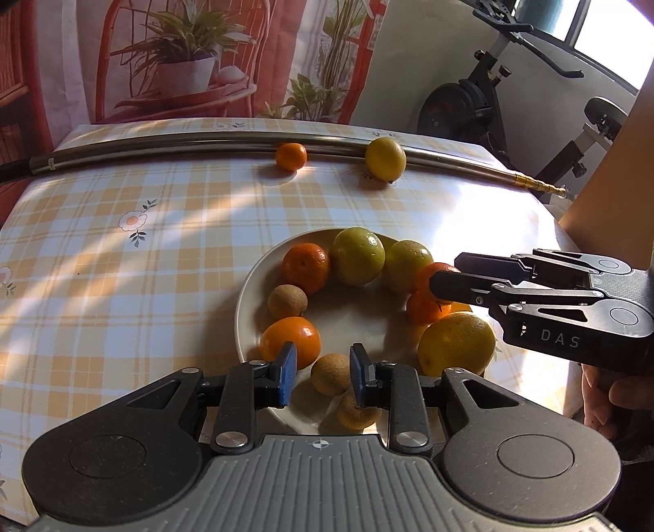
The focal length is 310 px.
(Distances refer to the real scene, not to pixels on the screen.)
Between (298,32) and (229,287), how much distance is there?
30.26 inches

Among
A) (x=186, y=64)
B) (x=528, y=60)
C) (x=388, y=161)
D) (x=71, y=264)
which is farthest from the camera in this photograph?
(x=528, y=60)

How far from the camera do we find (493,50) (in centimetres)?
85.1

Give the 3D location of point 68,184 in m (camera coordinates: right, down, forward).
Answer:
(-0.317, -0.117, 0.273)

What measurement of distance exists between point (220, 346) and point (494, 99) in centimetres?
131.0

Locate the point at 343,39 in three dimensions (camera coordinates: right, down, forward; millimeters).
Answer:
(68, -740, 741)

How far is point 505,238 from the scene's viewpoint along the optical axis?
38.4 centimetres

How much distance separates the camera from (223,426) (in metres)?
0.065

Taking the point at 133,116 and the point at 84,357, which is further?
the point at 133,116

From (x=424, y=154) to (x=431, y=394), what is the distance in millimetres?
434

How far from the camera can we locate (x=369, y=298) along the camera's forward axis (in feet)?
0.839

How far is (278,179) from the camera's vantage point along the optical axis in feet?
1.143

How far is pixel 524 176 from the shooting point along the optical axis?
1.713 ft

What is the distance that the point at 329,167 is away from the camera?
0.390m

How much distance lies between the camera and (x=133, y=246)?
242 mm

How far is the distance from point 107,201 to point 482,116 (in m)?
1.281

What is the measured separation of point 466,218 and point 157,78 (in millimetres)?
636

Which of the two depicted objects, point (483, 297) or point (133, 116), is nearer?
point (483, 297)

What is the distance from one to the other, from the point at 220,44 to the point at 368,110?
40.61 inches

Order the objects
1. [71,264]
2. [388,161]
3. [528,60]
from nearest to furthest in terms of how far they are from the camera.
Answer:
[71,264]
[388,161]
[528,60]

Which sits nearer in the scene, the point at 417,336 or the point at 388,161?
the point at 417,336

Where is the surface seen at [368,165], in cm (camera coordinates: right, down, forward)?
(6.2, -14.8, 38.2)

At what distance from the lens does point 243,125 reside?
1.428 feet
